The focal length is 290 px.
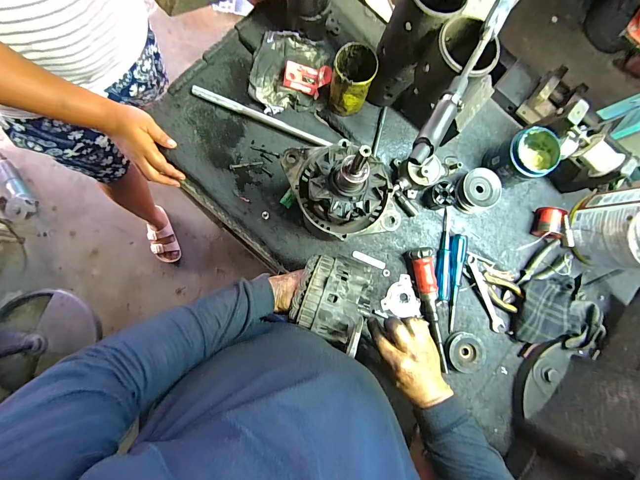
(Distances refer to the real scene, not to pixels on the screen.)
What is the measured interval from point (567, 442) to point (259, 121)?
2.588ft

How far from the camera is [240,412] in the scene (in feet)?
0.866

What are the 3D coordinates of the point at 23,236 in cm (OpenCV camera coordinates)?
(-124.3, -1.6, 123.7)

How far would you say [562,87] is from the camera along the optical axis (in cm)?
83.0

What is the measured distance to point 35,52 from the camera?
1.612 ft

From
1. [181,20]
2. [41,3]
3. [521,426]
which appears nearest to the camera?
[41,3]

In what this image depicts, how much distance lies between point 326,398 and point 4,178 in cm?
166.3

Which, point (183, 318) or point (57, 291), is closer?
point (183, 318)

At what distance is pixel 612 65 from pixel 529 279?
2.103 m

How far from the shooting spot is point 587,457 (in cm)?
45.5

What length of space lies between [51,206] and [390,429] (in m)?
1.602

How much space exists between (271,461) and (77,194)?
60.68 inches

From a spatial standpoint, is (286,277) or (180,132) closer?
(286,277)

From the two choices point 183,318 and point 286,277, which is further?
point 286,277

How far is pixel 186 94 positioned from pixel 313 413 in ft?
1.964

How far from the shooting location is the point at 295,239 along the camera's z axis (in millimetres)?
586

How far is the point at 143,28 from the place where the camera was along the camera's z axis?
68.3cm

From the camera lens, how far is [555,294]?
58.5 centimetres

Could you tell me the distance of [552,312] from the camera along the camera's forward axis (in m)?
0.582

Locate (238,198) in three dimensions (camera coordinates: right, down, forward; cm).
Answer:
(-16.1, -8.1, 58.0)

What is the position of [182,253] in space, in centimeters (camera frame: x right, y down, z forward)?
(-61.5, 5.9, 131.8)

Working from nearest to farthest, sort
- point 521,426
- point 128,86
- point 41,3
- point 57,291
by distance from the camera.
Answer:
point 41,3, point 521,426, point 128,86, point 57,291

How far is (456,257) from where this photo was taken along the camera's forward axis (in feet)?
1.943
